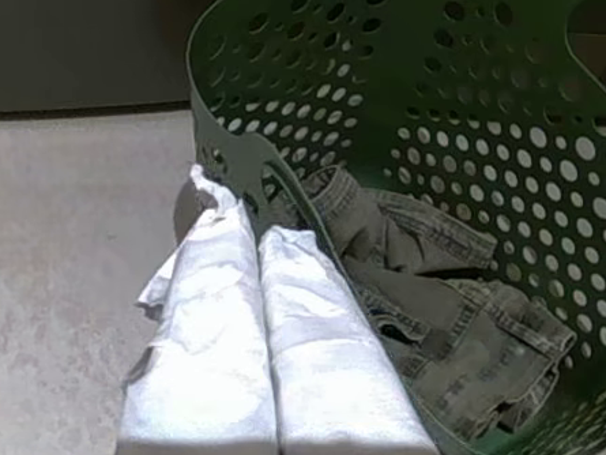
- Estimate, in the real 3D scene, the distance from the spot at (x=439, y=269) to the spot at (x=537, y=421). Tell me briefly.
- Around 15.6 cm, point to point.
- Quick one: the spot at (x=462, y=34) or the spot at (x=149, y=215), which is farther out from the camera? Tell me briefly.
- The spot at (x=149, y=215) is the farther one.
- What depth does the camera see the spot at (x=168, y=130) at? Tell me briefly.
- That's 93.5 cm.
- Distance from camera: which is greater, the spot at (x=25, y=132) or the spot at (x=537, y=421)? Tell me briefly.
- The more distant is the spot at (x=25, y=132).
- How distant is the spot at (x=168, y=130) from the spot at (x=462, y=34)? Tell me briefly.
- I'd say 33.6 cm.
